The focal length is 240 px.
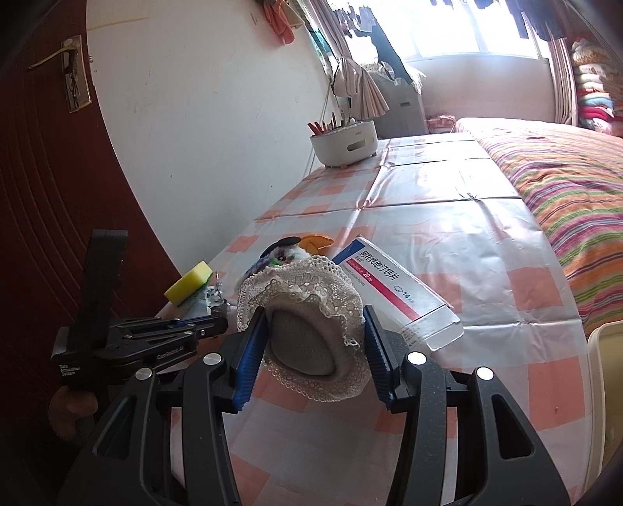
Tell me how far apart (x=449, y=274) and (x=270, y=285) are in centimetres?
19.6

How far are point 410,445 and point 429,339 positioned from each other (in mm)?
88

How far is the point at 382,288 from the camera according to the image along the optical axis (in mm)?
174

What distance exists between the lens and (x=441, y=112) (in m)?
1.921

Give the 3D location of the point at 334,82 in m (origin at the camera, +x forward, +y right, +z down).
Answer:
(1.372, 0.155, -1.218)

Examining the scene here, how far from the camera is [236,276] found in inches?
14.08

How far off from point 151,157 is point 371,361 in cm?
65.6

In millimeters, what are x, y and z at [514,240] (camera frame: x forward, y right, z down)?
(217, 248, -18)

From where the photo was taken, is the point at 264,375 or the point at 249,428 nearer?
the point at 249,428

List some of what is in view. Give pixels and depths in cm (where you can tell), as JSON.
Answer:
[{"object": "box", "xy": [393, 288], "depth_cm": 17.0}, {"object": "lace sock", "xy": [308, 300]}]

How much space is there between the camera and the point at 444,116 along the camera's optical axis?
1742 mm

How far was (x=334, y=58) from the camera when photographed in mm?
1305

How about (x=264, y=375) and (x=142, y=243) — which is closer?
(x=264, y=375)

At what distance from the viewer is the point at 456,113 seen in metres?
1.855

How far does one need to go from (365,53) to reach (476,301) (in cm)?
210.9

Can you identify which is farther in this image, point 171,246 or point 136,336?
point 171,246

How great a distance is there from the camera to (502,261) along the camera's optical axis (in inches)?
7.96

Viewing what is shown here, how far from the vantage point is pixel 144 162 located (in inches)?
18.16
